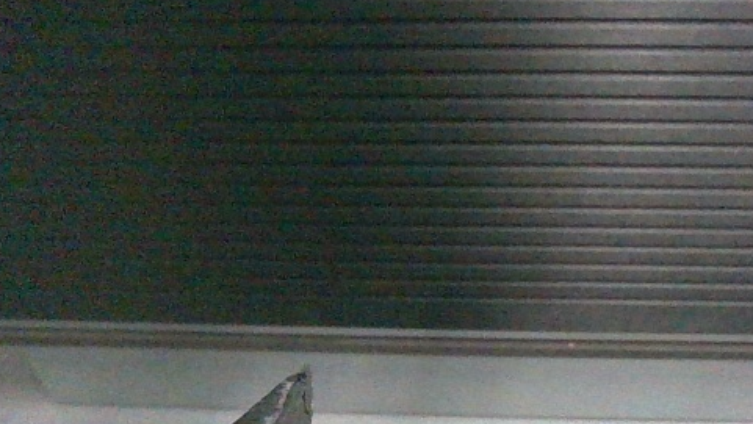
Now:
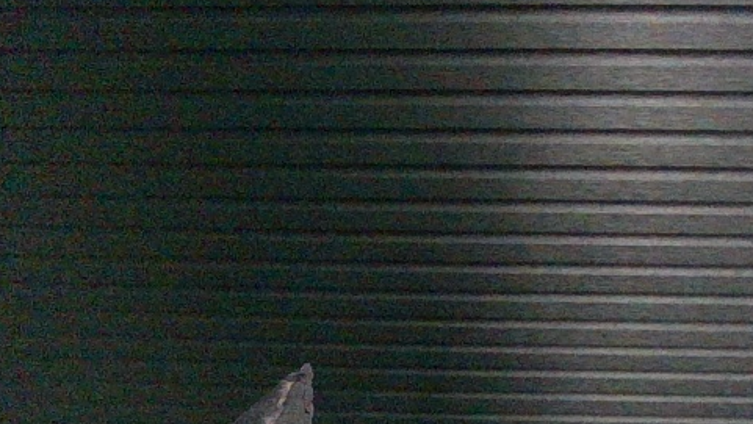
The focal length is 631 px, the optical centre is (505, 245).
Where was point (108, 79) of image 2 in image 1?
[227, 36]
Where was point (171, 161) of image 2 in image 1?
[265, 93]
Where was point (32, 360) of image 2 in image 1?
[157, 244]
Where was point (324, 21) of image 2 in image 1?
out of view
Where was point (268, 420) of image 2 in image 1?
on the gripper
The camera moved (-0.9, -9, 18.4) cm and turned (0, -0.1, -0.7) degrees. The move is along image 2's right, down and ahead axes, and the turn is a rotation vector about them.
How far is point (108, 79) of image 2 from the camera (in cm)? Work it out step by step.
In image 1: (227, 36)
Lens distortion: small
With the camera's turn undone = (227, 36) rotated by (0, 0.1, 0.7) degrees = (231, 33)
Shift in x = 231 − 108 = 123 px
Pixels from centre = 231 − 505 = -274 px
Depth = (focal length × move right − pixels from centre × move ahead) ÷ shift = (631 × (-0.9) − (-274) × 18.4) ÷ 123 = (-567.9 − (-5041.6)) ÷ 123 = 4473.7 ÷ 123 = 36.4 cm
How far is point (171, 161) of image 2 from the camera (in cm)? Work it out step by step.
In image 1: (265, 93)
Lens distortion: small
With the camera's turn undone = (265, 93) rotated by (0, 0.1, 0.7) degrees = (268, 90)
Shift in x = 268 − 171 = 97 px
Pixels from centre = 268 − 505 = -237 px
Depth = (focal length × move right − pixels from centre × move ahead) ÷ shift = (631 × (-0.9) − (-237) × 18.4) ÷ 97 = (-567.9 − (-4360.8)) ÷ 97 = 3792.9 ÷ 97 = 39.1 cm
